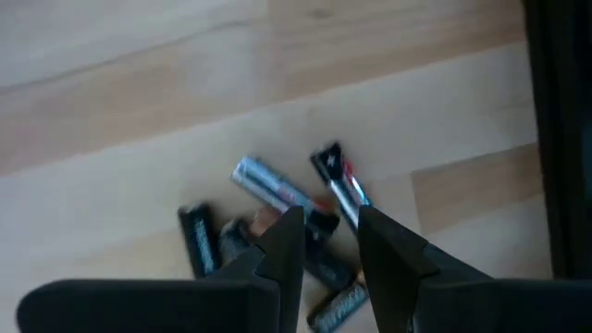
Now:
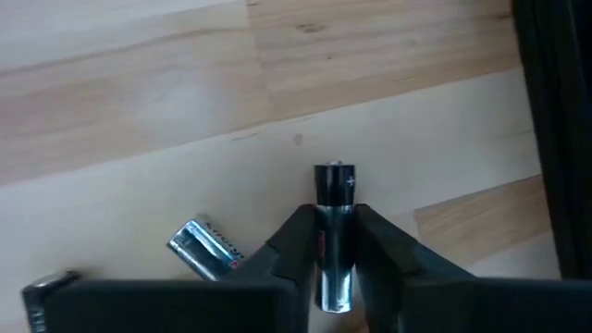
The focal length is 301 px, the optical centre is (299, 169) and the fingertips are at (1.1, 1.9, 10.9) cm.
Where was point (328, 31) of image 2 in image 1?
[338, 16]
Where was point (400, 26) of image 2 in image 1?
[405, 7]
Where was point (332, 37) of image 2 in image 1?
[341, 22]
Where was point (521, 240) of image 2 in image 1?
[513, 200]
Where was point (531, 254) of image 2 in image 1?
[522, 213]
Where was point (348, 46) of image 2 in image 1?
[355, 29]
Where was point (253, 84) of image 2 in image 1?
[275, 66]
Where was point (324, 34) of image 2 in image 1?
[334, 19]
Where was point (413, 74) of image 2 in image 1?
[416, 52]
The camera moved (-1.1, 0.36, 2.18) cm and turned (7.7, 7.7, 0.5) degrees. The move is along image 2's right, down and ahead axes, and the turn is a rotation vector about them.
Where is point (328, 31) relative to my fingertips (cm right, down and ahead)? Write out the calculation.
In image 1: (338, 16)
Lens distortion: small
Corrected for the turn = (338, 16) rotated by (-7.7, -7.7, -0.5) degrees = (295, 65)
Shift in y = 65 - 31 = 34 px
Pixels from centre = 65 - 169 = -104 px
Depth = (focal length × move down - pixels from centre × move ahead) / shift = (301 × 0.36 - (-104) × 2.18) / 34 = (108.36 - (-226.72)) / 34 = 335.08 / 34 = 9.9 cm
Right of the camera = (x - centre x) × depth / focal length = (328 - 299) × 9.9 / 301 = 1.0 cm
Down from the camera = (y - centre y) × depth / focal length = (31 - 169) × 9.9 / 301 = -4.5 cm
Offset = (right, down, depth) - fingertips = (1.0, -4.5, 9.9) - (1.1, 1.9, 10.9) = (-0.1, -6.4, -1.0) cm
Between the fingers? no
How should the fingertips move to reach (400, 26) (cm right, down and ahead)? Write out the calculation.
In image 1: (405, 7)
Lens distortion: small
Corrected for the turn = (405, 7) rotated by (-7.7, -7.7, -0.5) degrees = (355, 60)
Shift in x = 355 - 400 = -45 px
Pixels from centre = 355 - 299 = 56 px
Depth = (focal length × move right - pixels from centre × move ahead) / shift = (301 × (-1.1) - 56 × 2.18) / (-45) = (-331.1 - 122.08) / (-45) = -453.18 / (-45) = 10.1 cm
Right of the camera = (x - centre x) × depth / focal length = (400 - 299) × 10.1 / 301 = 3.4 cm
Down from the camera = (y - centre y) × depth / focal length = (26 - 169) × 10.1 / 301 = -4.8 cm
Offset = (right, down, depth) - fingertips = (3.4, -4.8, 10.1) - (1.1, 1.9, 10.9) = (2.3, -6.7, -0.8) cm
Between the fingers? no
